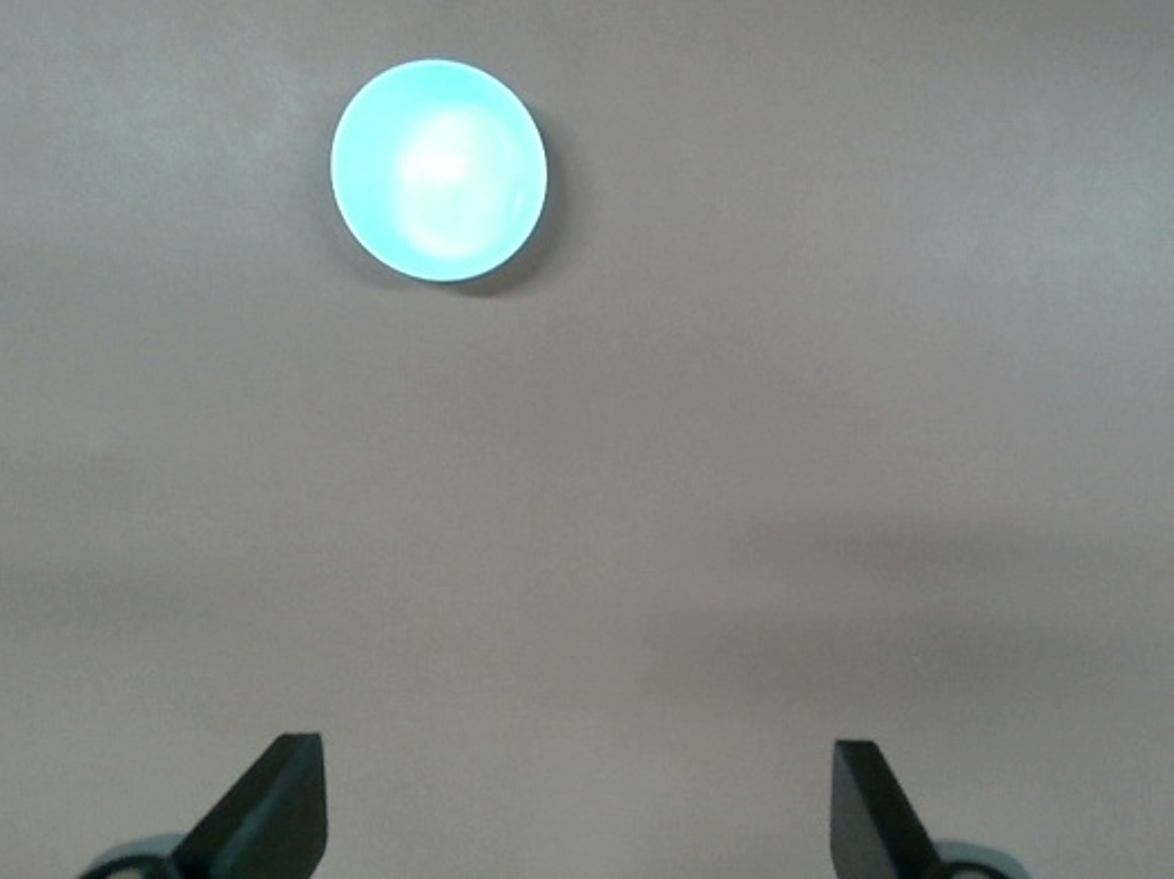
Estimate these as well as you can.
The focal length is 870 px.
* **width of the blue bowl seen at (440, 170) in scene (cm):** 12.4
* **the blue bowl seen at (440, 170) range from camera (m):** 0.518
